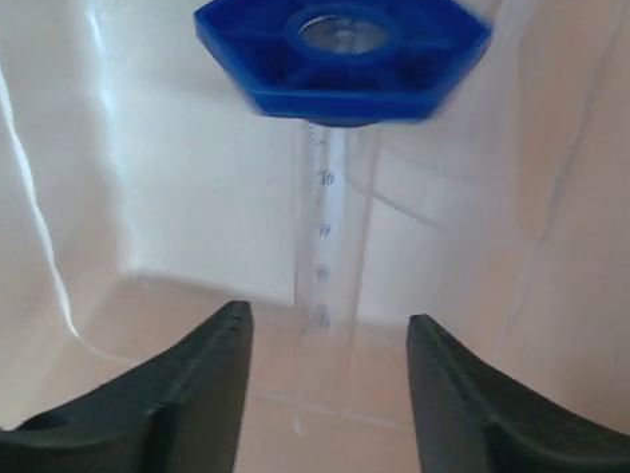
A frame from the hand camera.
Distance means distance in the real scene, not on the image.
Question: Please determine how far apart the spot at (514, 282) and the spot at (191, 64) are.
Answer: 15.3 cm

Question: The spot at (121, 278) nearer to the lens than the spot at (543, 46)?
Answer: no

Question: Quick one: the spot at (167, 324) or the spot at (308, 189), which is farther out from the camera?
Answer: the spot at (167, 324)

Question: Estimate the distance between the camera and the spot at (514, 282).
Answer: 23.6 cm

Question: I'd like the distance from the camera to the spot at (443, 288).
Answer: 24.5 cm

